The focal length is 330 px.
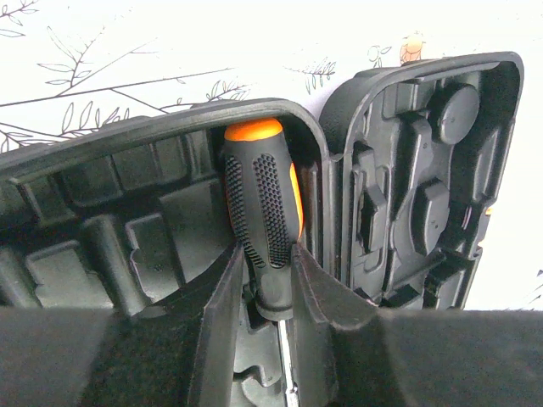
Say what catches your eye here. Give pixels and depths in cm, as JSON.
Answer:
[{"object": "screwdriver", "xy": [261, 203], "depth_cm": 13.1}, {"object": "tool case", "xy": [424, 170], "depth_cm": 20.0}]

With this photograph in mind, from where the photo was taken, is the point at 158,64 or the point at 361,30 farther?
the point at 361,30

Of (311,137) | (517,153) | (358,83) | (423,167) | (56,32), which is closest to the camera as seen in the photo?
(56,32)

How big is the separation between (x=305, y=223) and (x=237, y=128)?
55mm

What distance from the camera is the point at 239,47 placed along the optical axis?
0.128 metres

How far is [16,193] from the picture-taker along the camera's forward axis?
10.2 centimetres

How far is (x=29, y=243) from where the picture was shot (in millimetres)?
100

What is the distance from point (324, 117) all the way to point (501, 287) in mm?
391

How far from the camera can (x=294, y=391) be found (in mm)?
191

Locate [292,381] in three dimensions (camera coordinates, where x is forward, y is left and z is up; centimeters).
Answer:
(18.7, -1.0, -9.9)

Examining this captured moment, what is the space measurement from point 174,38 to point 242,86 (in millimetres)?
31

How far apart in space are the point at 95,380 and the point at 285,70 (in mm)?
135

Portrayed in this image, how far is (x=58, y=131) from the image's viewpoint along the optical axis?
0.355 ft

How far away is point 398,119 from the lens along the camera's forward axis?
177 millimetres

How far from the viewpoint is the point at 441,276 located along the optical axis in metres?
0.257

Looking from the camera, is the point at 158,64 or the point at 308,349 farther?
the point at 158,64

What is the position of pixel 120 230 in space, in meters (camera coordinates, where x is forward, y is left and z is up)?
(0.116, 0.054, -0.008)

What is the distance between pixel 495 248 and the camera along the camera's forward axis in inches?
13.68
